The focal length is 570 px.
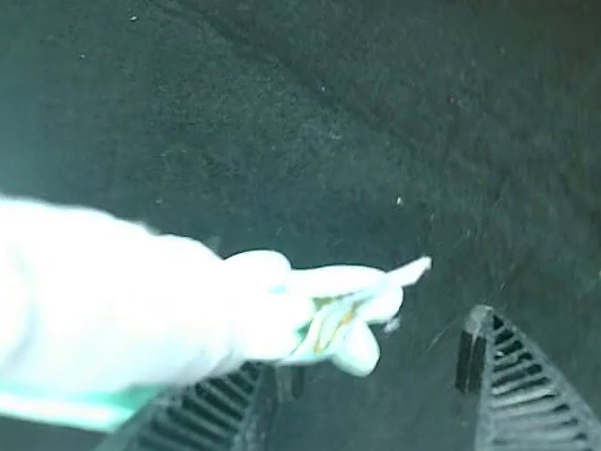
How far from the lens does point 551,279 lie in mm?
203

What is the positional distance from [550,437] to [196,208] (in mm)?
161

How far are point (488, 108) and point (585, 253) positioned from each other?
6.6 centimetres

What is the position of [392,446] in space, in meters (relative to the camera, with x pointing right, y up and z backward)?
(0.032, -0.077, -0.197)

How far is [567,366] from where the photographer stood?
0.638 ft

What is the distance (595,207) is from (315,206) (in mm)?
104

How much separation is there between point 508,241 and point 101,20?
196 millimetres

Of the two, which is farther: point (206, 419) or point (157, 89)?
point (157, 89)

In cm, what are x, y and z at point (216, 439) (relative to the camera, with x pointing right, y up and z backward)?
(-1.4, -3.5, -9.3)

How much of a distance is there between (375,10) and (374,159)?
68 millimetres

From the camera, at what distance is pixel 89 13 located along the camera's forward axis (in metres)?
0.258

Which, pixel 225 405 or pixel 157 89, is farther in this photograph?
pixel 157 89

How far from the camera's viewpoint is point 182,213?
0.728ft

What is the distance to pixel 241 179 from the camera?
22.4 cm

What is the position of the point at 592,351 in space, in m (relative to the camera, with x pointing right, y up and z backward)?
(0.101, -0.044, -0.194)

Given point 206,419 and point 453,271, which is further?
point 453,271

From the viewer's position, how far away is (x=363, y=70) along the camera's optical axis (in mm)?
234

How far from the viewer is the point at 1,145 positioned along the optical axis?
0.796 feet

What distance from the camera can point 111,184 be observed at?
23.0cm

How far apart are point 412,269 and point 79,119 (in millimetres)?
150

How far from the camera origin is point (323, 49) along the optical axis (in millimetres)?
239
